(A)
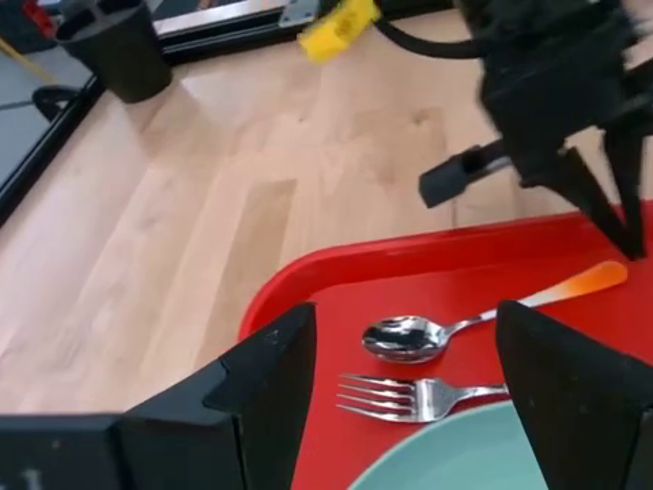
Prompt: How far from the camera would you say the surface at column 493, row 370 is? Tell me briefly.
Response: 10.0 inches or so.

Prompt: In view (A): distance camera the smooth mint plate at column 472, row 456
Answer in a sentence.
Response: I'd estimate 8.3 inches.

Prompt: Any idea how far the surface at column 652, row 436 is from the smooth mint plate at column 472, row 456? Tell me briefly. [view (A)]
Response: Straight line: 7.1 inches.

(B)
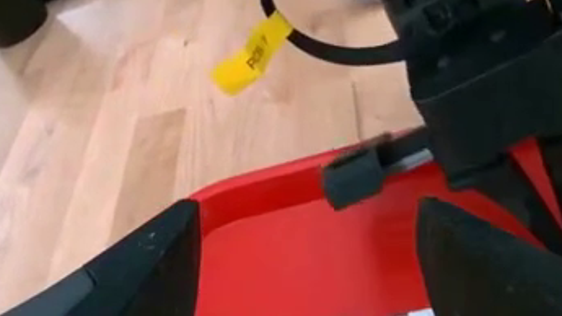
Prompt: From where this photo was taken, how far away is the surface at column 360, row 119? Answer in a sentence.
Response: The depth is 14.6 inches.

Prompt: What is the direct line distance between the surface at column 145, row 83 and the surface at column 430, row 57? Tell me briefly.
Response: Straight line: 12.6 inches.

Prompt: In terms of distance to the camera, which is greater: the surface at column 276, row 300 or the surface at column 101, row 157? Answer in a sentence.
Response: The surface at column 101, row 157 sits farther back.

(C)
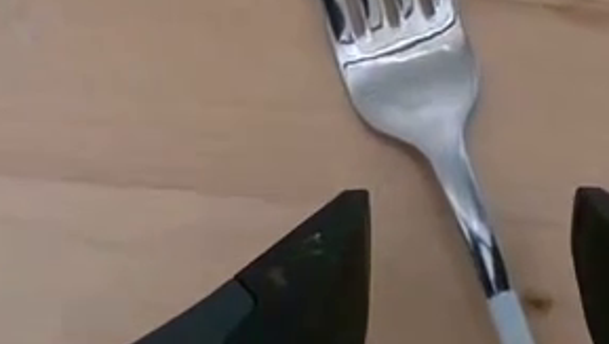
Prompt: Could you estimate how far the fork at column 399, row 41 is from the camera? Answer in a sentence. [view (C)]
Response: I'd say 5.3 inches.

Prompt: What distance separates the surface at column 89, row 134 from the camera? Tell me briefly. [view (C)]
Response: About 5.3 inches from the camera.

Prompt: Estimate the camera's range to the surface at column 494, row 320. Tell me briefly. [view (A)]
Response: 10.7 inches.

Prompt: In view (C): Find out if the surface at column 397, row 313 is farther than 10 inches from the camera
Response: No

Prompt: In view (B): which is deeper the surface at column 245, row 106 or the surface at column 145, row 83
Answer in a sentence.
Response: The surface at column 145, row 83 is deeper.

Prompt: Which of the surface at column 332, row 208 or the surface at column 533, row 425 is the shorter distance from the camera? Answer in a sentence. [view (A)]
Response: It looks like the surface at column 533, row 425 is nearer.

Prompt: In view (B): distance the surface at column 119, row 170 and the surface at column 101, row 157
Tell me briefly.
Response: Approximately 1.2 inches.

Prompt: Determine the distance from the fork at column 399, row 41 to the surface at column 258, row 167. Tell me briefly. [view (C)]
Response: Roughly 1.5 inches.

